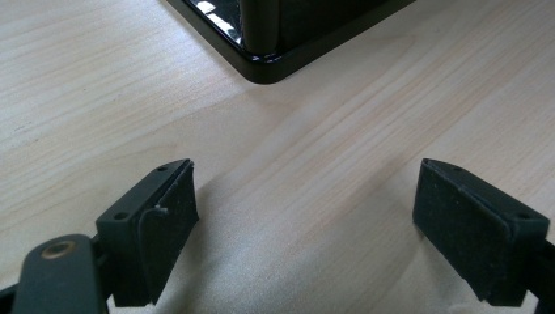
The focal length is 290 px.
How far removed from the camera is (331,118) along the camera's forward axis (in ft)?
0.41

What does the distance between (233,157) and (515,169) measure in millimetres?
112

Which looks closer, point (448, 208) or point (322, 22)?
point (448, 208)

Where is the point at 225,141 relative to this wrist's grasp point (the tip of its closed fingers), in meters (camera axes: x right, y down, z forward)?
(-0.031, -0.014, 0.004)

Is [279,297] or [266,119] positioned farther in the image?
[266,119]

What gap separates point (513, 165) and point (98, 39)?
0.20 m

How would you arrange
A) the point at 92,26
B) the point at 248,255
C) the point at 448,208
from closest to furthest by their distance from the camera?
the point at 448,208 → the point at 248,255 → the point at 92,26

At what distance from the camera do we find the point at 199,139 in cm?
11.8

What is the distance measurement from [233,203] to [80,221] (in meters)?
0.06

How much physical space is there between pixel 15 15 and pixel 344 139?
0.19 meters

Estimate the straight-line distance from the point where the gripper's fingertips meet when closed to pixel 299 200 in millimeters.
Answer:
12

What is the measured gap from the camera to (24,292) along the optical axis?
0.05 m

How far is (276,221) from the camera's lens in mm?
102

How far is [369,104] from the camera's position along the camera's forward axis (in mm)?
127

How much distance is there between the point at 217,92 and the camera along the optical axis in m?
0.13

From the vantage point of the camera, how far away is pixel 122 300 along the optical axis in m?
0.06

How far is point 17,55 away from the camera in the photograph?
0.14m

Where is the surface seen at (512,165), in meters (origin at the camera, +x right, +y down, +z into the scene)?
(0.094, 0.003, 0.113)

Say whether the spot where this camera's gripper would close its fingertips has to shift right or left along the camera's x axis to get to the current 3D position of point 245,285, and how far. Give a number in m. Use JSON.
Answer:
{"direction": "left", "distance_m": 0.020}

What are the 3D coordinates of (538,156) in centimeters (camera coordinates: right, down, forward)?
(10.7, 0.0, 11.5)

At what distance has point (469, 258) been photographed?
0.07 meters

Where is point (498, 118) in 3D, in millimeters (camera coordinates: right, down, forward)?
(97, -17, 124)

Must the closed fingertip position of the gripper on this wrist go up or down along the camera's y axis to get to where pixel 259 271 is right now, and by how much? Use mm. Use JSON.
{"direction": "down", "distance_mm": 31}

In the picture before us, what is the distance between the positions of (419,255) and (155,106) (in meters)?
0.12

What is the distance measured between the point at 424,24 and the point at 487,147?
0.255 feet

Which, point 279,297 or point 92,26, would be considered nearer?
point 279,297

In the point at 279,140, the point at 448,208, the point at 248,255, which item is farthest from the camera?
the point at 279,140
